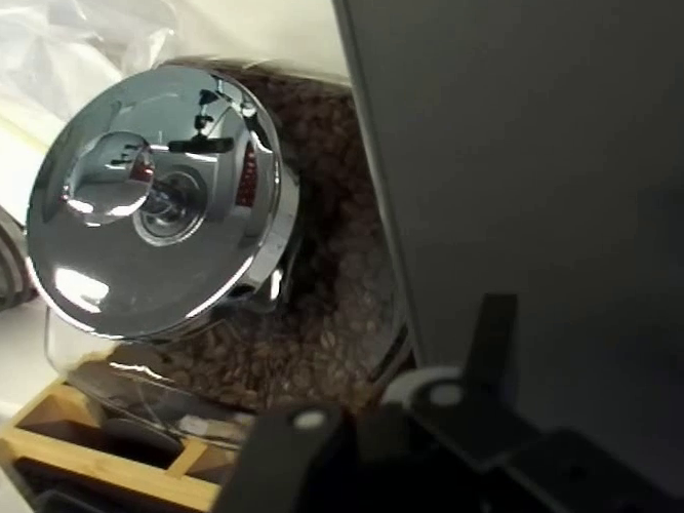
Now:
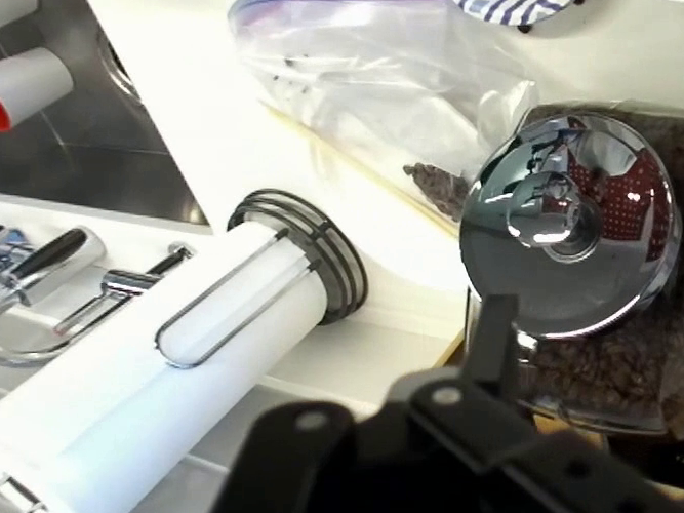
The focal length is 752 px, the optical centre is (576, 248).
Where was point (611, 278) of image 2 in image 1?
[204, 266]
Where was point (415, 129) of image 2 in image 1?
[64, 82]
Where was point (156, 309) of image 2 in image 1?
out of view
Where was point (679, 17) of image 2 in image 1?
out of view
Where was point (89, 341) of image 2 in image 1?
out of view
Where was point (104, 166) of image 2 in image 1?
out of view
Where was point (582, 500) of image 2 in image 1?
on the gripper
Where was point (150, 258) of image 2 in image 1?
out of view
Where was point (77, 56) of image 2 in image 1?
out of view
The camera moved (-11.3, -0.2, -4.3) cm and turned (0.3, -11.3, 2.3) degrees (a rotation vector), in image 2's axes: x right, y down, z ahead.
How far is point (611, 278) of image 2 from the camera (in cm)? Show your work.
In image 1: (204, 266)
Lens distortion: small
Corrected for the turn = (204, 266) rotated by (-0.3, 11.3, -2.3) degrees = (375, 280)
Shift in x = 375 - 611 = -236 px
Pixels from centre = 375 - 576 = -201 px
Depth = (focal length × move right - pixels from centre × move ahead) / shift = (752 × (-11.3) - (-201) × (-4.3)) / (-236) = (-8497.6 - 864.3) / (-236) = -9361.9 / (-236) = 39.7 cm
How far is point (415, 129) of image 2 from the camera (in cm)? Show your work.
In image 1: (64, 82)
Lens distortion: small
Corrected for the turn = (64, 82) rotated by (-0.3, 11.3, -2.3) degrees = (253, 119)
Shift in x = 253 - 415 = -162 px
Pixels from centre = 253 - 576 = -323 px
Depth = (focal length × move right - pixels from centre × move ahead) / shift = (752 × (-11.3) - (-323) × (-4.3)) / (-162) = (-8497.6 - 1388.9) / (-162) = -9886.5 / (-162) = 61.0 cm
